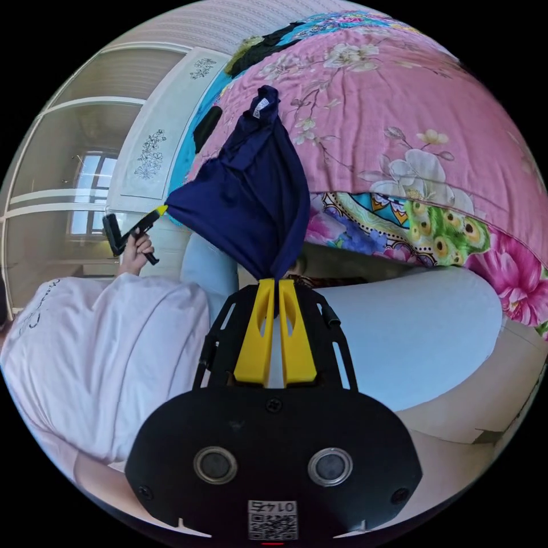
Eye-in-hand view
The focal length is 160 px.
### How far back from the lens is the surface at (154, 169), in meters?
I'd estimate 0.79 m.

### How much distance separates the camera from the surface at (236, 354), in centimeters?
Maybe 7 cm.

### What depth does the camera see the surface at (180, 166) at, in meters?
Around 0.78 m.

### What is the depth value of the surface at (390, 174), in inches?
About 6 in.

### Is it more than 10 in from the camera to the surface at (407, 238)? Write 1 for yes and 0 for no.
0

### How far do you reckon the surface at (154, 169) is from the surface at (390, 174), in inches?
My estimate is 53 in.

